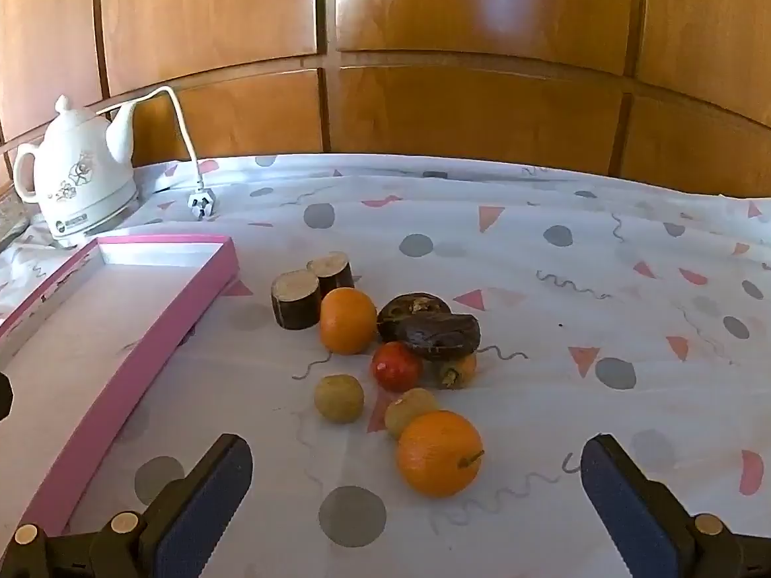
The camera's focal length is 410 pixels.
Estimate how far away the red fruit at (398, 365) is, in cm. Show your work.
True size ≈ 2.6 cm
Edges: (379, 385), (412, 352)
Size in the image = √((412 - 379)² + (385 - 352)²) = 47 px
Depth = focal length × true size / size in the image = 410 × 2.6 / 47 = 22.7 cm
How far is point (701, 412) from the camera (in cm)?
21.1
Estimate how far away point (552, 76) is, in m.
0.420
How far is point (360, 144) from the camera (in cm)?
49.7
